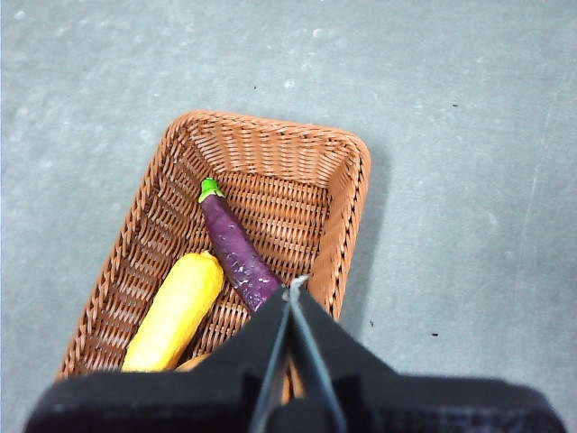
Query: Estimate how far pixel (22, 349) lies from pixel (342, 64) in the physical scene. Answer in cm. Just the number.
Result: 44.0
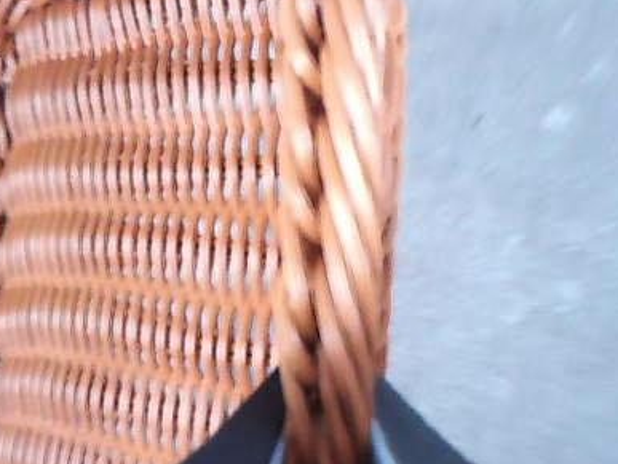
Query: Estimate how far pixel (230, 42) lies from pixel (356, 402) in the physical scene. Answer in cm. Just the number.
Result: 15.5
